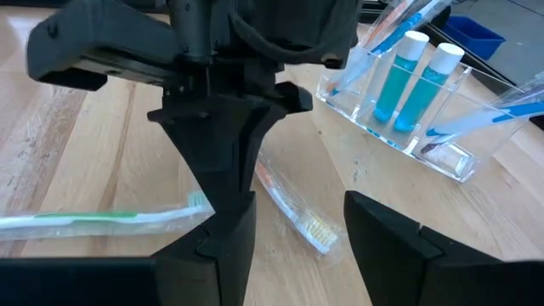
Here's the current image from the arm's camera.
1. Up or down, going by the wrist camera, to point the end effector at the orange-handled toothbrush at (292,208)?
down
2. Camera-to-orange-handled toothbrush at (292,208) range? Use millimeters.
221
